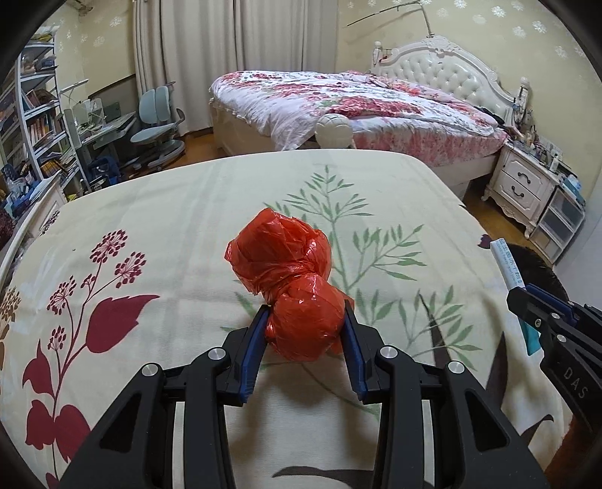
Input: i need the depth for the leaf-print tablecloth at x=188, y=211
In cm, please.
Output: 22.6 centimetres.
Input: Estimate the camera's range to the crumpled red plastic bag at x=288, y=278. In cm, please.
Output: 10.4 centimetres.
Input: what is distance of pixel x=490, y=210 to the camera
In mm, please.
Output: 1328 millimetres.
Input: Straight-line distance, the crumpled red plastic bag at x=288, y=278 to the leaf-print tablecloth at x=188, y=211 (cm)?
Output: 17.9 centimetres.
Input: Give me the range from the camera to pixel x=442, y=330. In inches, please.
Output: 5.3 inches.
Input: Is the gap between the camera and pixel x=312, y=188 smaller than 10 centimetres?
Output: No.
